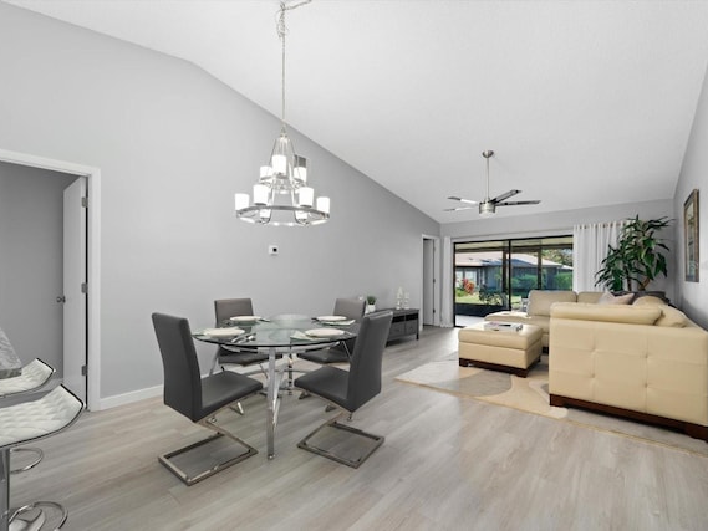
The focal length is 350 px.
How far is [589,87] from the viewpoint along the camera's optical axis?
350 cm

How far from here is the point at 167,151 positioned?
341 centimetres

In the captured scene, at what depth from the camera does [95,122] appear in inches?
116

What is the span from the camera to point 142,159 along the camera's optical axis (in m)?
3.23

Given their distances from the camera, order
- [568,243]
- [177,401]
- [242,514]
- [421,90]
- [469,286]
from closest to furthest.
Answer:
[242,514] < [177,401] < [421,90] < [568,243] < [469,286]

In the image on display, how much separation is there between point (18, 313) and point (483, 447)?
4.38m

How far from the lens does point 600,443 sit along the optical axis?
99.9 inches

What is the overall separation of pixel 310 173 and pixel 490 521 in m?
4.32

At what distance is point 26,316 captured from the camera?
11.2 feet

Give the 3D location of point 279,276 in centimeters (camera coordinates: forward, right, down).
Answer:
(451, -97, 14)

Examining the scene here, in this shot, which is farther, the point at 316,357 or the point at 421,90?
the point at 421,90

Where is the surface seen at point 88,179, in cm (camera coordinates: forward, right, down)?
(297, -231, -75)

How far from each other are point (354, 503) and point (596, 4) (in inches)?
146

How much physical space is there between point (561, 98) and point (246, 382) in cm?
401

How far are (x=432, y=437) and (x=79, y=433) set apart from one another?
2.60 m

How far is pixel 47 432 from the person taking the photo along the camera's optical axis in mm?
1214

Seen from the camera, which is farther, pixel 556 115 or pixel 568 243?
pixel 568 243

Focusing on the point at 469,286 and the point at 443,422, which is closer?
the point at 443,422

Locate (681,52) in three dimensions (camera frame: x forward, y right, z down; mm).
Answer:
(3035, 2698, -1761)

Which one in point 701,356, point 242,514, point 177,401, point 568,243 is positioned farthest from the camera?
point 568,243

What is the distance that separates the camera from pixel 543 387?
3.71 metres

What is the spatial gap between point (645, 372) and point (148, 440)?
370 cm

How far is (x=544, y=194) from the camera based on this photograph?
6.00 metres
